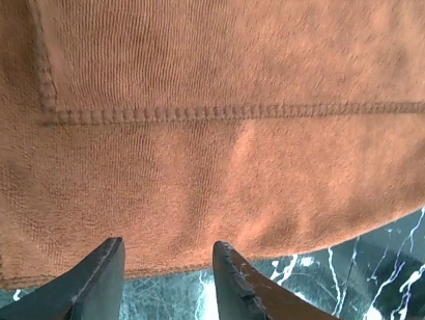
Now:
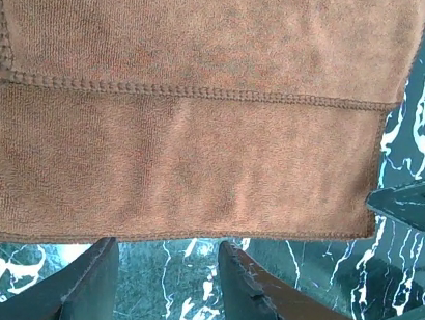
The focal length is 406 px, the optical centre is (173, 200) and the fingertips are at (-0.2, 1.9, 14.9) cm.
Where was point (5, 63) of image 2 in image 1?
[48, 104]
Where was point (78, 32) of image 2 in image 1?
[130, 53]
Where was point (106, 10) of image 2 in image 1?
[163, 24]
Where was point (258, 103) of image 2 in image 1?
[331, 116]
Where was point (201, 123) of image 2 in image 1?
[265, 143]
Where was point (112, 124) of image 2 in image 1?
[167, 152]
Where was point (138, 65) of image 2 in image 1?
[198, 86]
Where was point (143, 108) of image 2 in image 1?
[203, 133]
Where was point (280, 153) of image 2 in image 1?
[349, 167]
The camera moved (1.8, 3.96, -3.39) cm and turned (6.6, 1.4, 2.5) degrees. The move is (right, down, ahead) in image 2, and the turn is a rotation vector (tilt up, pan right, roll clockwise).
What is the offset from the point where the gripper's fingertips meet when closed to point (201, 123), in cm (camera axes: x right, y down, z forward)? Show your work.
Same point in image 1: (265, 143)
Lens distortion: small
Without the rotation = (265, 143) rotated by (-6.6, -1.4, -2.5) degrees = (252, 187)
Shift in y = 187 - 123 = 64 px
Pixels from centre = 187 - 200 = -13 px
Depth = (focal length × move down - pixels from centre × move ahead) / shift = (406 × 3.96 - (-13) × (-3.39)) / 64 = (1607.76 - 44.07) / 64 = 1563.69 / 64 = 24.4 cm
Right of the camera = (x - centre x) × depth / focal length = (201 - 173) × 24.4 / 406 = 1.7 cm
Down from the camera = (y - centre y) × depth / focal length = (123 - 200) × 24.4 / 406 = -4.6 cm
From the fingertips = (right, down, depth) - fingertips = (1.7, -4.6, 24.4) - (-0.2, 1.9, 14.9) = (1.9, -6.5, 9.5) cm
Between the fingers? no
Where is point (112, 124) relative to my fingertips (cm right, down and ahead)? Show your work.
Same point in image 1: (167, 152)
Lens distortion: small
Without the rotation = (167, 152) rotated by (-6.6, -1.4, -2.5) degrees = (156, 199)
Shift in y = 199 - 124 = 75 px
Pixels from centre = 199 - 200 = -1 px
Depth = (focal length × move down - pixels from centre × move ahead) / shift = (406 × 3.96 - (-1) × (-3.39)) / 75 = (1607.76 - 3.39) / 75 = 1604.37 / 75 = 21.4 cm
Right of the camera = (x - centre x) × depth / focal length = (112 - 173) × 21.4 / 406 = -3.2 cm
Down from the camera = (y - centre y) × depth / focal length = (124 - 200) × 21.4 / 406 = -4.0 cm
From the fingertips = (right, down, depth) - fingertips = (-3.2, -4.0, 21.4) - (-0.2, 1.9, 14.9) = (-3.0, -5.9, 6.5) cm
Between the fingers? no
